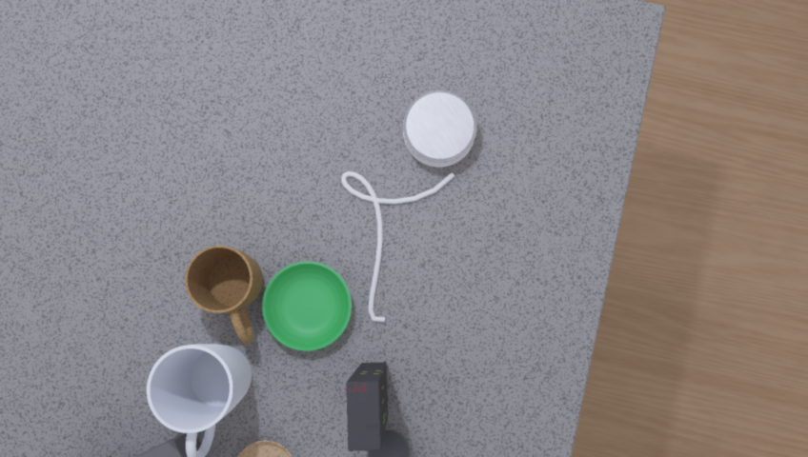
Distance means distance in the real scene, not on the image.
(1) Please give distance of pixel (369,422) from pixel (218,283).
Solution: ~29.3 centimetres
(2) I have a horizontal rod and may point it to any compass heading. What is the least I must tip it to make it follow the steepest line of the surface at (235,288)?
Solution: ~0 deg
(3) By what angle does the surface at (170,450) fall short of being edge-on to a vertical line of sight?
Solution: ~90 deg
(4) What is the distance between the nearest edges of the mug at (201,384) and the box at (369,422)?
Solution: ~12.0 centimetres
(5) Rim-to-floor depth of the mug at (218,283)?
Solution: ~6.9 centimetres
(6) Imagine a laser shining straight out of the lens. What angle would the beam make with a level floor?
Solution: ~84 deg
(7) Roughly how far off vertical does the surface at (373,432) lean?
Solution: ~90 deg
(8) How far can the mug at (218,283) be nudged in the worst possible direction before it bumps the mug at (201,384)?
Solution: ~1.5 centimetres
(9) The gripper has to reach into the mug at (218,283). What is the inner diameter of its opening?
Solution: ~6.7 centimetres
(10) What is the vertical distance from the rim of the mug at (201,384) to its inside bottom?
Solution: ~10.6 centimetres
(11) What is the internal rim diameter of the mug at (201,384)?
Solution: ~8.0 centimetres
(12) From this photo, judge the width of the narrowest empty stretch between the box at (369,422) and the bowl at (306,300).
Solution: ~3.9 centimetres
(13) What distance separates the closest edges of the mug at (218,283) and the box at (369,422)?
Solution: ~12.2 centimetres
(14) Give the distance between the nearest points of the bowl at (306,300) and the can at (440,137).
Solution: ~16.1 centimetres
